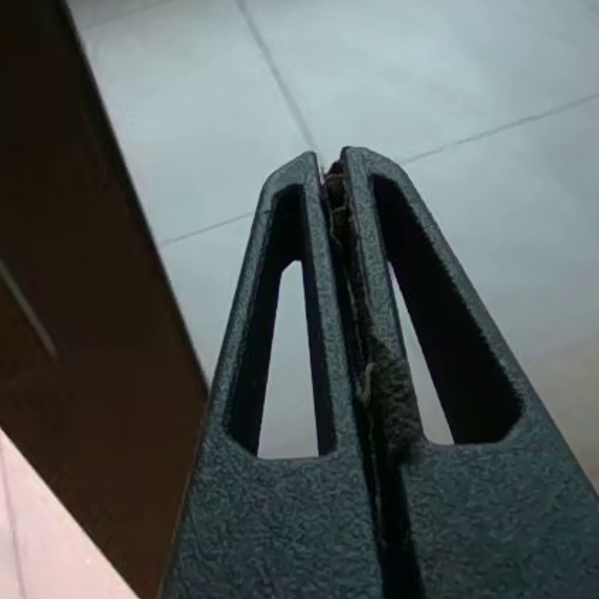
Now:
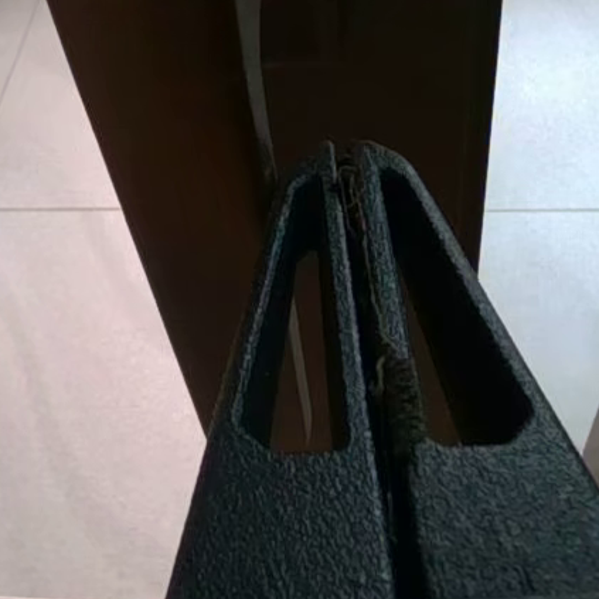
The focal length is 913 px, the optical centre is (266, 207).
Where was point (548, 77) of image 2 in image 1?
[160, 114]
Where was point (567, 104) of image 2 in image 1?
[181, 133]
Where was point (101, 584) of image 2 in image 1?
out of view
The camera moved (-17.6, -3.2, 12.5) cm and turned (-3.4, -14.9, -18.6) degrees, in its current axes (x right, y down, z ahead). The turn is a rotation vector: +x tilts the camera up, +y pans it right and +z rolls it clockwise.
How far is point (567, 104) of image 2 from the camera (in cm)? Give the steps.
Same point in image 1: (181, 133)
Lens distortion: small
With the camera's turn undone = (181, 133) rotated by (3.4, 14.9, 18.6) degrees = (454, 93)
Parallax in x = 454 - 567 = -113 px
Pixels from centre = 454 - 266 = 188 px
Depth = (focal length * move right - pixels from centre * move ahead) / parallax = (913 * (-17.6) - 188 * 12.5) / (-113) = (-16068.8 - 2350) / (-113) = -18418.8 / (-113) = 163.0 cm
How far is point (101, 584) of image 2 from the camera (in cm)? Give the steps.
Same point in image 1: out of view, so can't triangulate
Depth by eye ≈ 114.6 cm
